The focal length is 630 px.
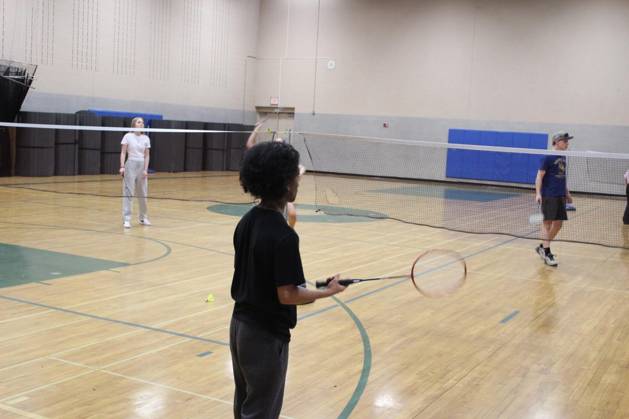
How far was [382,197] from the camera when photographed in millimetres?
19750

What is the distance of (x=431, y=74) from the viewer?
2592cm

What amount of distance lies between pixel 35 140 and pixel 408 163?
14.5 m

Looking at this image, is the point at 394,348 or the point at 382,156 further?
the point at 382,156

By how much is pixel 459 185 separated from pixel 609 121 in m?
5.89

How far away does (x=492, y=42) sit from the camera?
81.1ft

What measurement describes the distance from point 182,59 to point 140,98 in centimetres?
265

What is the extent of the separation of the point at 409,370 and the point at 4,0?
60.9 feet

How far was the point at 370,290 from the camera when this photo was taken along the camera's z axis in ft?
26.5

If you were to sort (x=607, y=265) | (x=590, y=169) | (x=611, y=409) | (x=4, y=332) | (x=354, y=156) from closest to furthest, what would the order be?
(x=611, y=409) → (x=4, y=332) → (x=607, y=265) → (x=590, y=169) → (x=354, y=156)

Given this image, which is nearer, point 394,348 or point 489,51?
point 394,348

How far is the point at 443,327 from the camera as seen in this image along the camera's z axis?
6574mm

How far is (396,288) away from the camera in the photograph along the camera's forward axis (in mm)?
8219

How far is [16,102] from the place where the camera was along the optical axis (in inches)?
744

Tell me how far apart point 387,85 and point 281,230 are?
24818 mm

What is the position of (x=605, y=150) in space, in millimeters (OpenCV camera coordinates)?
(10749, -2177, 23281)

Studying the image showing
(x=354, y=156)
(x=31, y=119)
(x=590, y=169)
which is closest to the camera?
(x=31, y=119)

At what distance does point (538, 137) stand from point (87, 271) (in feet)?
64.4

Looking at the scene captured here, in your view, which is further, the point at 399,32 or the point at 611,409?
the point at 399,32

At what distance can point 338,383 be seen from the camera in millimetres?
4914

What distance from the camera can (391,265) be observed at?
31.0 ft

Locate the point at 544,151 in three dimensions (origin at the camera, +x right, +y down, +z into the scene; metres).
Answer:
(3.66, -0.92, 10.05)

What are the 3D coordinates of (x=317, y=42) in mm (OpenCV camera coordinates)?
(151, -7431, 27984)
